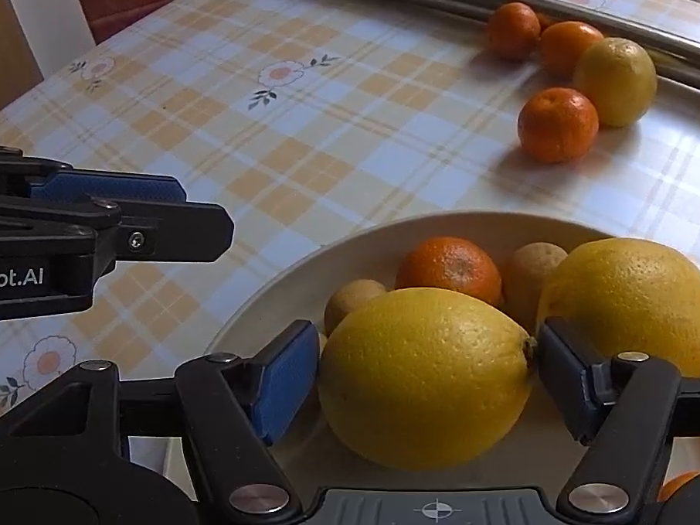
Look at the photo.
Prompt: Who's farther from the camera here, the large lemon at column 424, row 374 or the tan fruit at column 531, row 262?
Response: the tan fruit

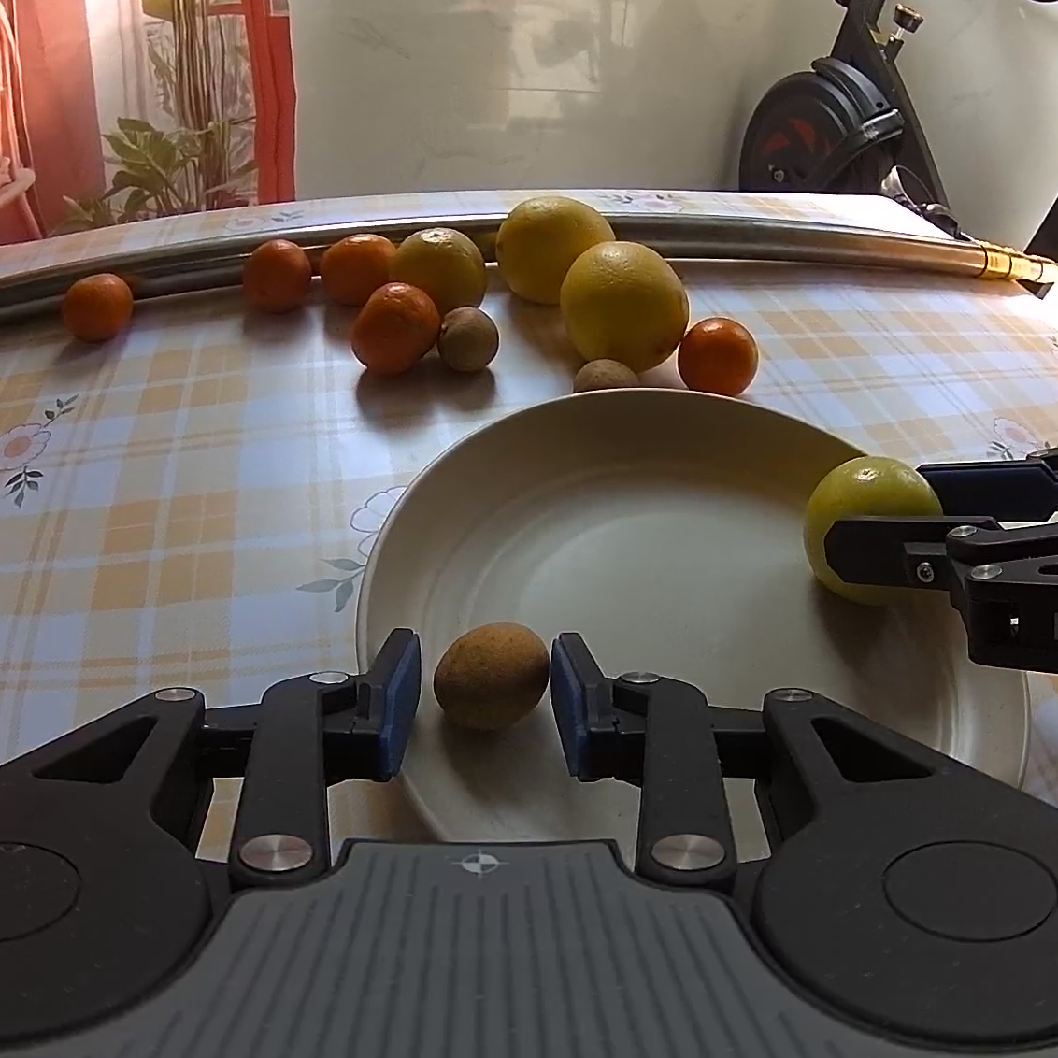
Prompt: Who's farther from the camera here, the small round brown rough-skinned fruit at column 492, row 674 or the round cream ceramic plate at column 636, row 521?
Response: the round cream ceramic plate

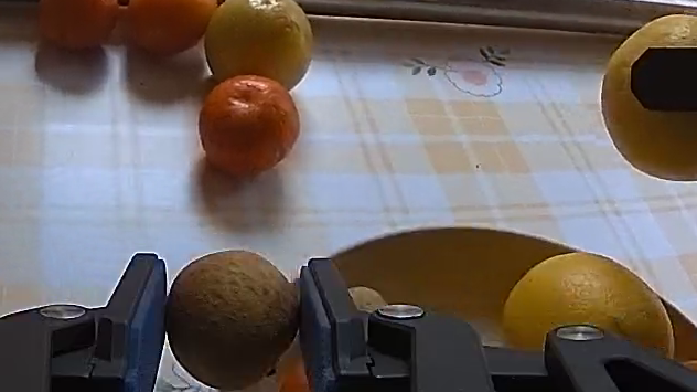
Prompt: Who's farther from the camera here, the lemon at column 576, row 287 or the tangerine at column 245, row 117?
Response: the tangerine

